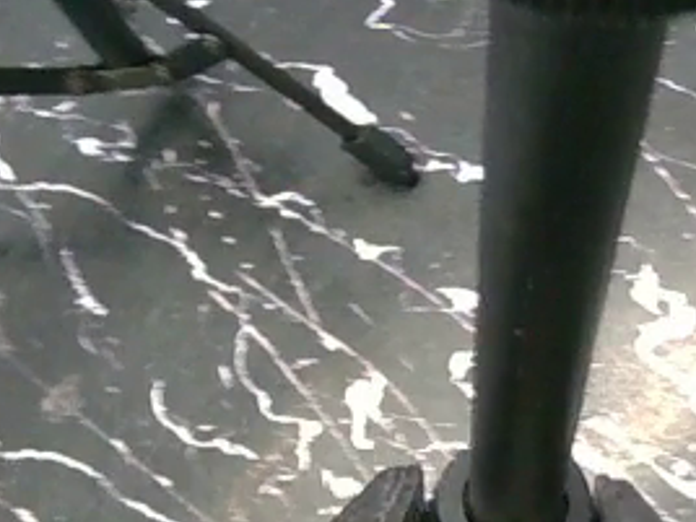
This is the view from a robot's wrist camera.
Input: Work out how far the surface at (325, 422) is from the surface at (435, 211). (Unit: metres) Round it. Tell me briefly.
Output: Close to 0.07 m.
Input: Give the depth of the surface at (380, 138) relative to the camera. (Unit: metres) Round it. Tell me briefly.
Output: 0.31 m, roughly.
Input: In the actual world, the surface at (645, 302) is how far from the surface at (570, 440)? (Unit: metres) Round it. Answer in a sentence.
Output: My estimate is 0.20 m.
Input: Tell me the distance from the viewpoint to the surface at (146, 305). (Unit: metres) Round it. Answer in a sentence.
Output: The depth is 0.33 m.
